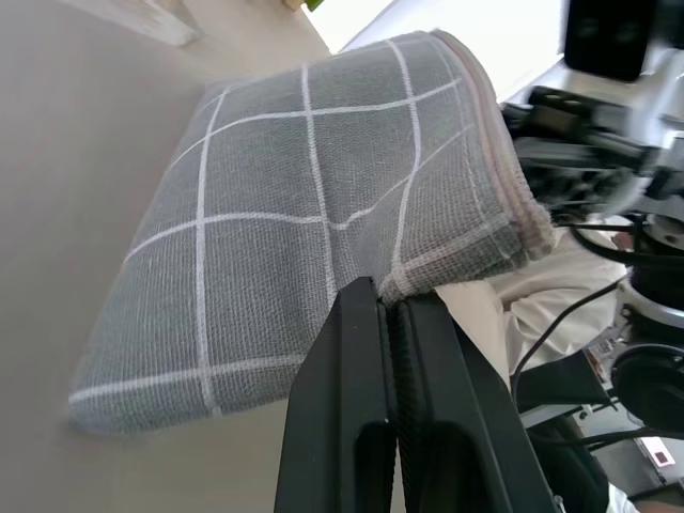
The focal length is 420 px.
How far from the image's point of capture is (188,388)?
9.8cm

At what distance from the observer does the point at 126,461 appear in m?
0.096

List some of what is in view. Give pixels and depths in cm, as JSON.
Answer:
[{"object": "grey plaid pouch", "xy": [309, 214], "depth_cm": 12.6}]

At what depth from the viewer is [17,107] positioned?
13.4 centimetres

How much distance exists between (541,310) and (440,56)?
2.685ft

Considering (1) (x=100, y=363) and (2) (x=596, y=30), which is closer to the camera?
(1) (x=100, y=363)

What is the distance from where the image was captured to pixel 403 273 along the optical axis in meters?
0.078

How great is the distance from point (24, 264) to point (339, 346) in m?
0.089

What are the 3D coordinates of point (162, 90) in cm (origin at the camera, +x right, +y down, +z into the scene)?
(-8.8, -8.5, 20.7)

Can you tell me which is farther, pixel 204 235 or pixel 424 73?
pixel 424 73

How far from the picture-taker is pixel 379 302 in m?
0.078

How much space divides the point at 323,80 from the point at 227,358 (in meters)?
0.110

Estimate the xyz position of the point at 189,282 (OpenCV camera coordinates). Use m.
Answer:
(-0.040, 0.005, 0.110)

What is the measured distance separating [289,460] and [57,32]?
7.71 inches

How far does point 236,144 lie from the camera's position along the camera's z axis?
0.146 meters

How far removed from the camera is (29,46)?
0.152m

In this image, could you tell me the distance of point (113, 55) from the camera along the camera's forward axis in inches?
7.54

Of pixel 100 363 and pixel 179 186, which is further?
pixel 179 186
